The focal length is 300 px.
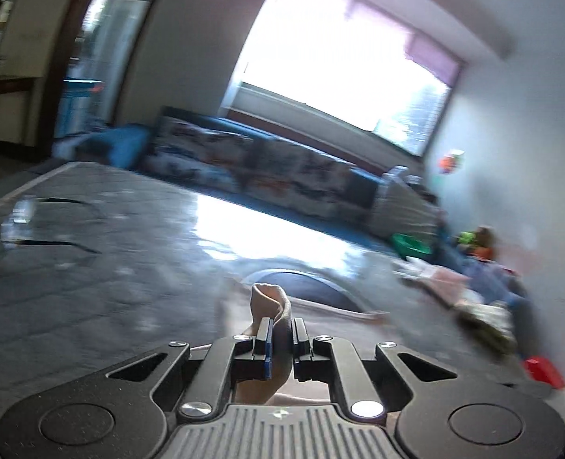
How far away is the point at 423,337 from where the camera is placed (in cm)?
47.7

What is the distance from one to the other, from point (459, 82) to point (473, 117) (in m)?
0.63

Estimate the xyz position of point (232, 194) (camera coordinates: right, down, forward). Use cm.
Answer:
(-30.5, -21.7, 178.5)

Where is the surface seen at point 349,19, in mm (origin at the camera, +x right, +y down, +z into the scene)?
(663, -2119, 2321)

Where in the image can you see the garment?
[269,296]

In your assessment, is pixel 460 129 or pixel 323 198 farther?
pixel 460 129

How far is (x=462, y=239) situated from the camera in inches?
78.24

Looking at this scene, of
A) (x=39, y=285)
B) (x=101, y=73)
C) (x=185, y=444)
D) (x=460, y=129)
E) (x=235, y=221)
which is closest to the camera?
(x=185, y=444)

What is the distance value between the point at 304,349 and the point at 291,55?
2.96 metres

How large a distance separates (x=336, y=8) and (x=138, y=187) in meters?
2.82

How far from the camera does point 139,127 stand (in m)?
1.66

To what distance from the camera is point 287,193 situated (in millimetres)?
1949

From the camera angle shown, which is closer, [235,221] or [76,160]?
[235,221]

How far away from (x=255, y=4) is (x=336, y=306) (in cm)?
212.6

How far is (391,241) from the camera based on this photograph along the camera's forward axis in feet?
6.70

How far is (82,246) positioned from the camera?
35.5cm

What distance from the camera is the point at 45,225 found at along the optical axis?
35.2 centimetres

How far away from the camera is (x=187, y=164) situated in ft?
5.57
